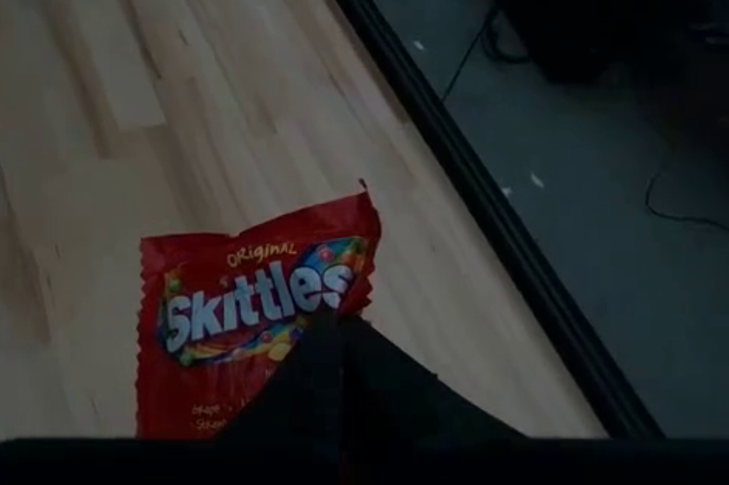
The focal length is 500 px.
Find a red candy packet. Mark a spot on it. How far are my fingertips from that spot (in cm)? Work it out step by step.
Where the fingertips would meet: pixel (341, 335), depth ≈ 10.9 cm
Red candy packet: pixel (235, 288), depth ≈ 12.2 cm
Ahead = object depth - fingertip depth = 12.2 - 10.9 = 1.3 cm
Right of the fingertips ≈ -2.4 cm
Down from the fingertips ≈ -0.9 cm
Straight-line distance = √(ahead² + right² + down²) = √(1.3² + (-2.4)² + (-0.9)²) = 2.9 cm
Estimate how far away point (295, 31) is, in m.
0.543
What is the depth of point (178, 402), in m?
0.113
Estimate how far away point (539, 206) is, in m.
1.811
